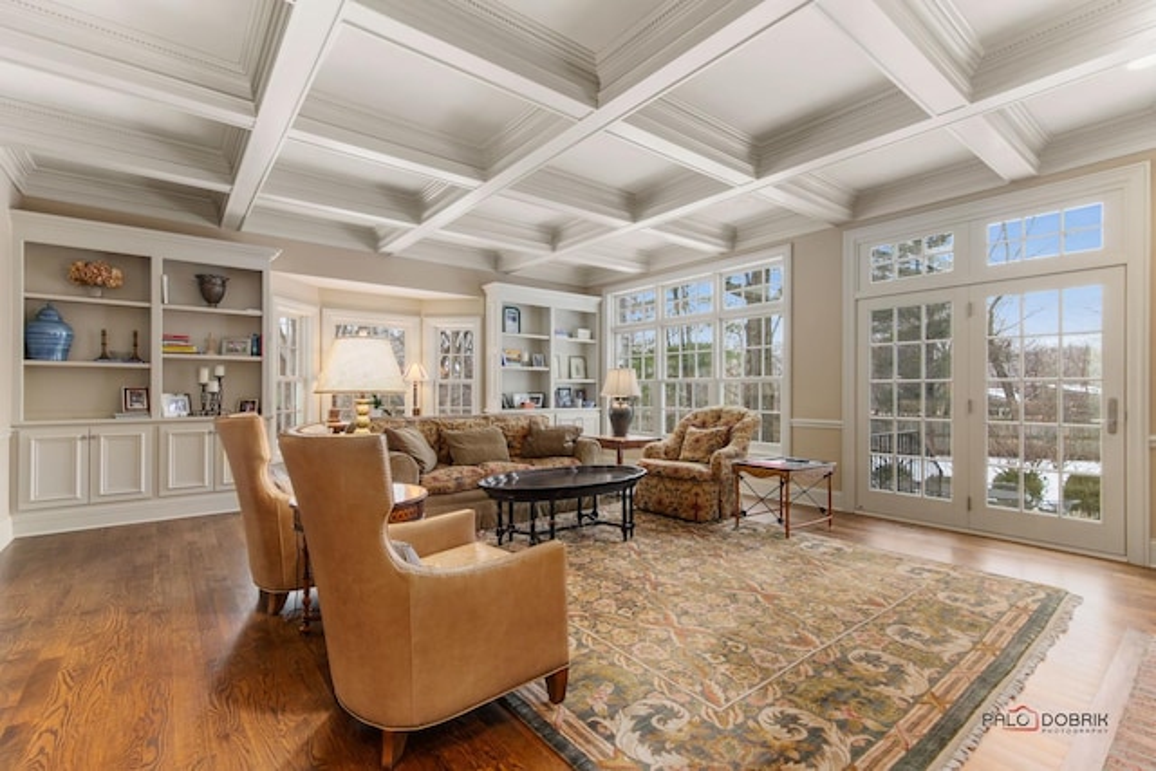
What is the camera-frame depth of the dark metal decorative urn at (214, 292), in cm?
505.9
